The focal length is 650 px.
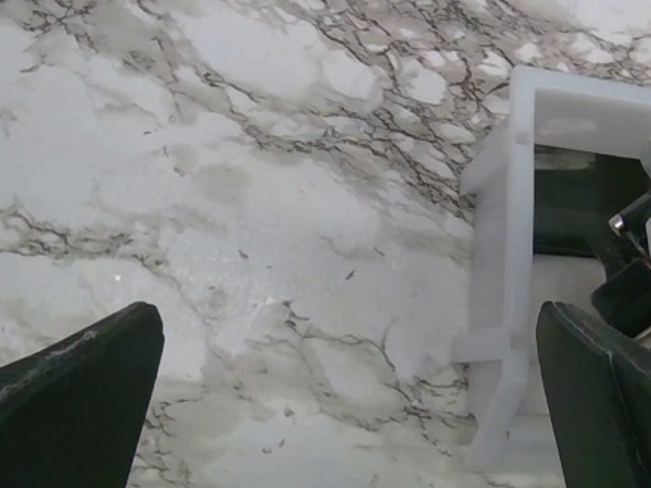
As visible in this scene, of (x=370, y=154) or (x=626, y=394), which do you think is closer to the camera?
(x=626, y=394)

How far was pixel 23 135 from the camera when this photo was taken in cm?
33.5

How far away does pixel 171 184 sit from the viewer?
33.7 centimetres

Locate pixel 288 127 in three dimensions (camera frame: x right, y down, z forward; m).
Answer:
(-0.019, -0.062, 0.350)

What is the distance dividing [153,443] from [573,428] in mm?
237

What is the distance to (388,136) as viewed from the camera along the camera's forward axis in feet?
1.167

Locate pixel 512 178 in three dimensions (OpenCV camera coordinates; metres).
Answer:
(0.081, -0.028, 0.274)

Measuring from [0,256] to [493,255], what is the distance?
23.6 cm

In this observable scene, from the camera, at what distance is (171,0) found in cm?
35.8

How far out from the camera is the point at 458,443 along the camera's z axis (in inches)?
12.84

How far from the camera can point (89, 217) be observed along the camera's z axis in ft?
1.082

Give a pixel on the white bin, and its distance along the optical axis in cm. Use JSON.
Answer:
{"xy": [506, 243], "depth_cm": 27.1}

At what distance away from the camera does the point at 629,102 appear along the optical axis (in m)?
0.289

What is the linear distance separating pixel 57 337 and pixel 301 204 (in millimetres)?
133

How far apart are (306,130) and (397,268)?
0.089 metres

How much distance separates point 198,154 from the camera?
13.47 inches

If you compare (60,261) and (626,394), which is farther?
(60,261)

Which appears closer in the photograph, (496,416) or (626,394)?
(626,394)
